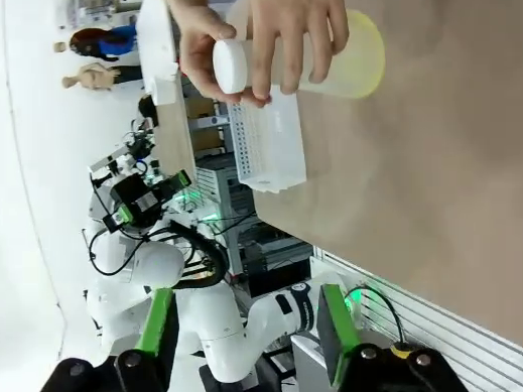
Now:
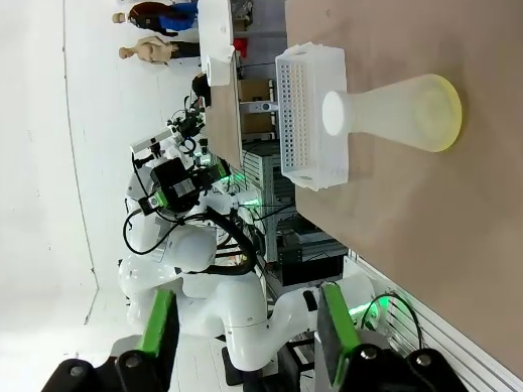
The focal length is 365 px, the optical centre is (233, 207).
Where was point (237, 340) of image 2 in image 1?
[216, 352]
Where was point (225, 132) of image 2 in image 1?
[176, 150]
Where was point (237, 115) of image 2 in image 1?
[186, 131]
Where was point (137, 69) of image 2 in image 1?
[81, 97]
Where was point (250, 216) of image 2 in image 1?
[210, 231]
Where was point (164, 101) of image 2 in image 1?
[110, 127]
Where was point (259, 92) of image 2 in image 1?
[205, 108]
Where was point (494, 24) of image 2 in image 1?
[436, 8]
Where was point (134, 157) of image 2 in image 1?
[92, 177]
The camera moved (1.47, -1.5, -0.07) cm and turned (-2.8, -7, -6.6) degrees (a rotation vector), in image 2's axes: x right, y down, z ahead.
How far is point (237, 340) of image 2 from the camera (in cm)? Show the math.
In image 1: (216, 352)
Lens distortion: too large to triangulate
Depth: about 85.2 cm
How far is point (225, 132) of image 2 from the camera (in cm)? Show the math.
In image 1: (176, 150)
Lens distortion: small
Without the rotation = (176, 150) rotated by (2.8, 7, 6.6) degrees = (229, 129)
Shift in x = 229 - 225 = 4 px, too small to triangulate
Depth: about 201.5 cm
